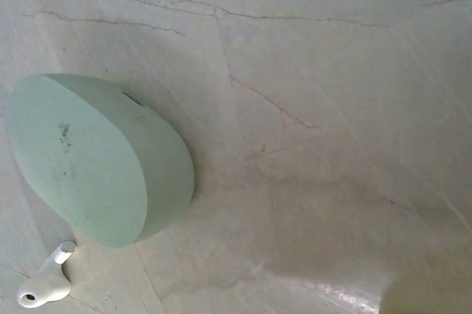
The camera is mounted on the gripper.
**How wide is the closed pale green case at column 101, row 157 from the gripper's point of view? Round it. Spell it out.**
Six centimetres

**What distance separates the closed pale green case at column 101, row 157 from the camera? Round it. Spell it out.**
Nine centimetres

